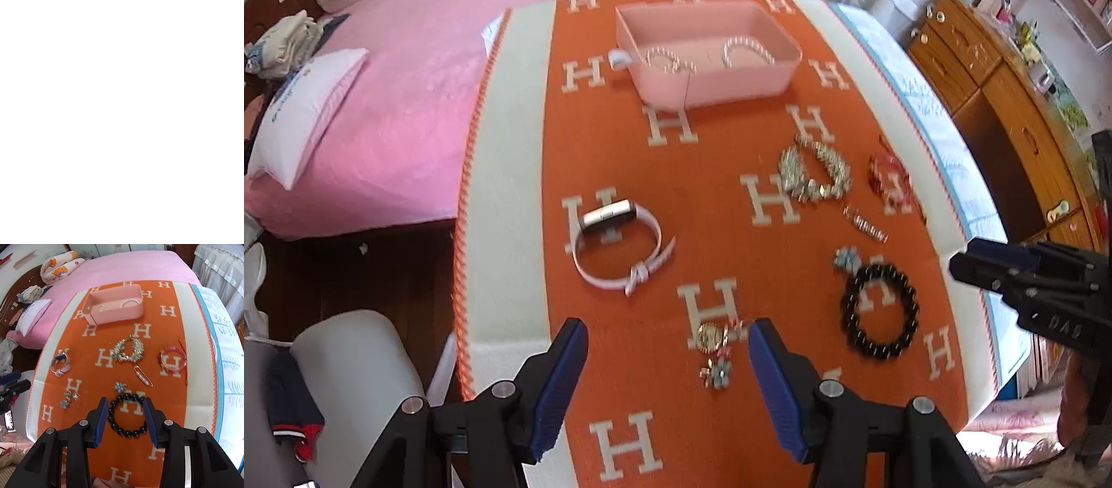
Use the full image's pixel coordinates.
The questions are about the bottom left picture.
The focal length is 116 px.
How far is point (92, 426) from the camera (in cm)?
7.5
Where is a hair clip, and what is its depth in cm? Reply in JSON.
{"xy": [143, 376], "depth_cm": 24.3}
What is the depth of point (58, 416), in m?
0.250
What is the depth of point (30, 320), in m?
0.686
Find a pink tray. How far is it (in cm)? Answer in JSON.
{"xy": [135, 313], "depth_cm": 28.2}
